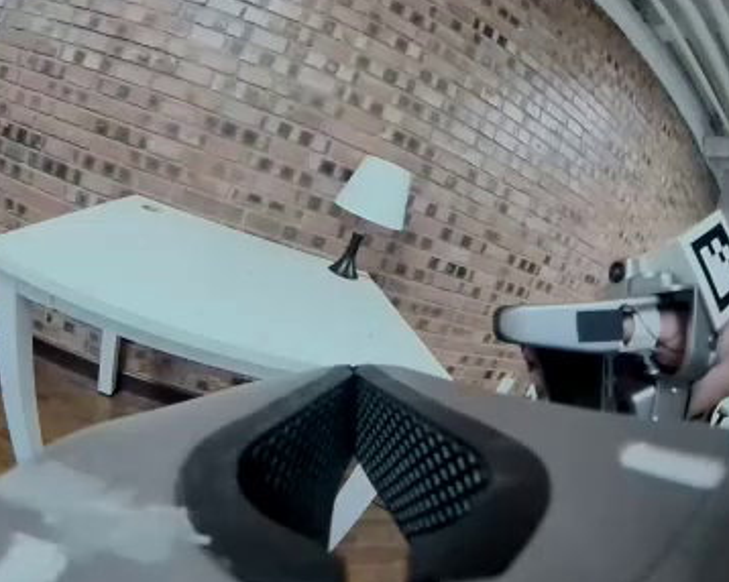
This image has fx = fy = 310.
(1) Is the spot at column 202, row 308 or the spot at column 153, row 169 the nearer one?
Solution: the spot at column 202, row 308
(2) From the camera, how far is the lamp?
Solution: about 802 mm
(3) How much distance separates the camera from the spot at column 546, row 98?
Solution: about 1019 mm
